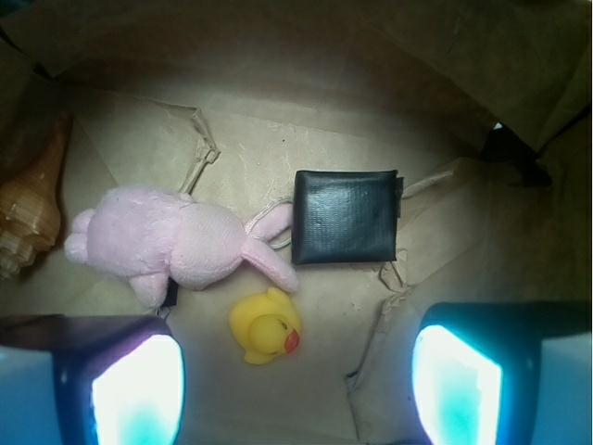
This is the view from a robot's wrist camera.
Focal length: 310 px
In the real scene, the duck at (266, 324) and point (346, 189) are separated by 7.0 cm, point to point.
The vector from point (312, 410) to point (467, 139) has a length of 16.3 cm.
The distance between the lens and point (467, 139) is 15.7 cm.
The estimated depth of the duck at (266, 324) from the camera is 13.5 cm.
Measured point to point, point (182, 255) and point (151, 32) are 10.3 cm apart.
A string stretched from point (423, 255) to point (38, 209) would measure 19.2 cm.
Comparing point (423, 255) with point (151, 32), the object at greater depth is point (423, 255).
